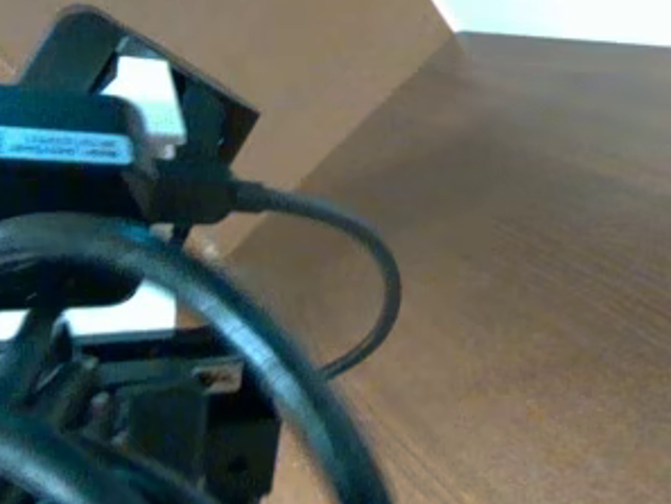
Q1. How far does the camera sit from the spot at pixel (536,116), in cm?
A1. Roughly 68.8 cm

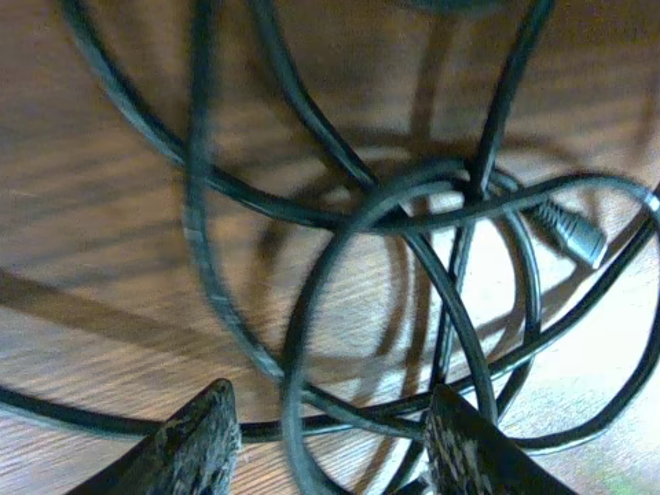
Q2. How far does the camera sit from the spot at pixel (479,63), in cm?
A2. Roughly 14.1 cm

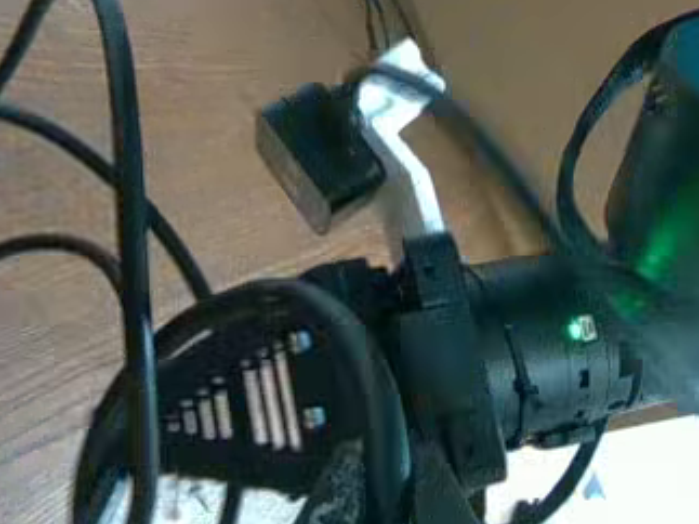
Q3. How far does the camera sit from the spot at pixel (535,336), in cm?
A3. Roughly 19.8 cm

